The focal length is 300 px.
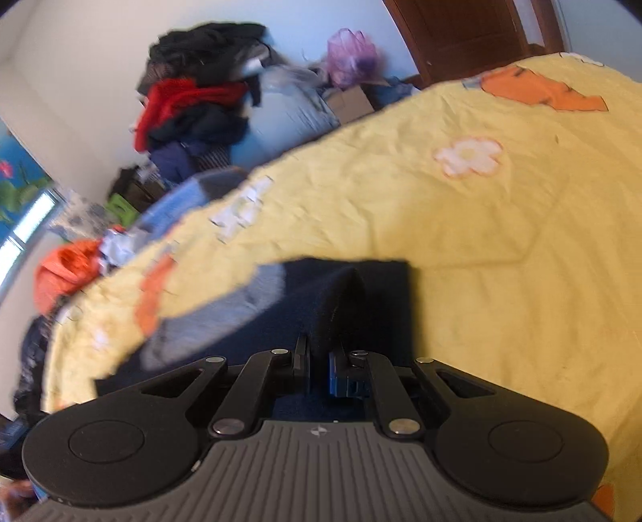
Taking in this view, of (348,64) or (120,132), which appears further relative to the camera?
(120,132)

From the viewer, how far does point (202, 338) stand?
0.950 ft

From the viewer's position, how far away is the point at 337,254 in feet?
0.85

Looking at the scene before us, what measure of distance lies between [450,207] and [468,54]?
201.8 cm

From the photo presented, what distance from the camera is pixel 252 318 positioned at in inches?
10.43

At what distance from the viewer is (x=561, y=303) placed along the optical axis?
5.14 inches

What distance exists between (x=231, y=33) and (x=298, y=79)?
58.8cm

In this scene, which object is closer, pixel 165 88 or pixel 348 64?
pixel 165 88

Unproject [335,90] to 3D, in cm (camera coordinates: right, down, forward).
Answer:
(10.1, -98.4, 143.6)

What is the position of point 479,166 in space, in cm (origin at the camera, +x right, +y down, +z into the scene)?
(14.3, -9.0, 22.5)

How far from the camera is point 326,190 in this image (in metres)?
0.32

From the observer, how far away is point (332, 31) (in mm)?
1436

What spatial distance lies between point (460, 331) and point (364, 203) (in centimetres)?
15.6

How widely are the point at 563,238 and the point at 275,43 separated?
202.0 centimetres

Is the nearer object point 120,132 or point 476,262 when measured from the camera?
point 476,262

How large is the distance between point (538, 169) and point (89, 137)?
2.99 metres

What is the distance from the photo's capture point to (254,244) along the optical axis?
0.34 meters

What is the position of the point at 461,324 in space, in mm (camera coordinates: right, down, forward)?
(88, 33, 165)

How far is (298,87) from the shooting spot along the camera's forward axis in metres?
1.35

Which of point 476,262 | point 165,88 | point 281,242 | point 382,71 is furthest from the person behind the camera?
point 382,71

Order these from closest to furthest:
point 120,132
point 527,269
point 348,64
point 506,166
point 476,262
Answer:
1. point 527,269
2. point 476,262
3. point 506,166
4. point 348,64
5. point 120,132

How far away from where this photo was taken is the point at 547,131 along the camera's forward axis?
0.20 m

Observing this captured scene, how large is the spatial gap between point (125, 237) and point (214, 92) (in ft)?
3.26
